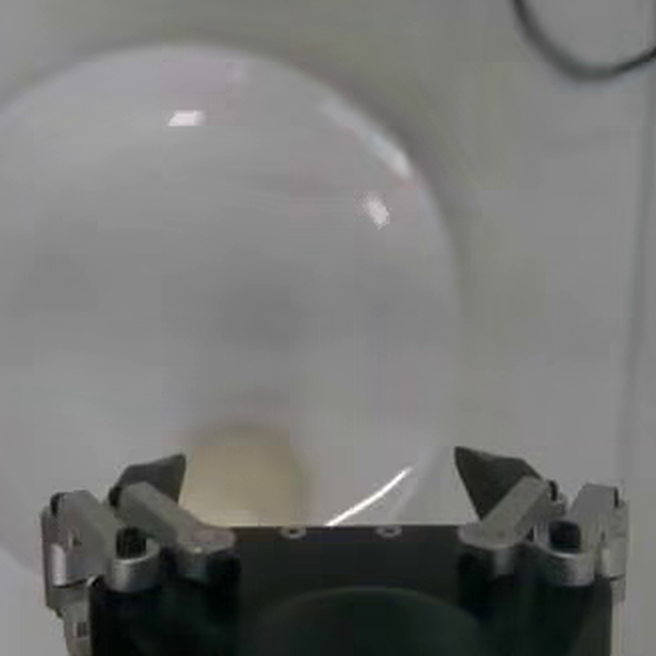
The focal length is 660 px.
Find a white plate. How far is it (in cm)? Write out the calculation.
Position in the image: (185, 263)
Edges: (148, 49), (206, 511)
Span in the image = sqrt((206 - 148)^2 + (511 - 49)^2) = 466 px
Actual span ≈ 26.5 cm
Depth = focal length * actual span / span in the image = 660 * 26.5 / 466 = 37.5 cm
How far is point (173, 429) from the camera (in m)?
0.385
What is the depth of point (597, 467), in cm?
47.1
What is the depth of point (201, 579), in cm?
14.4
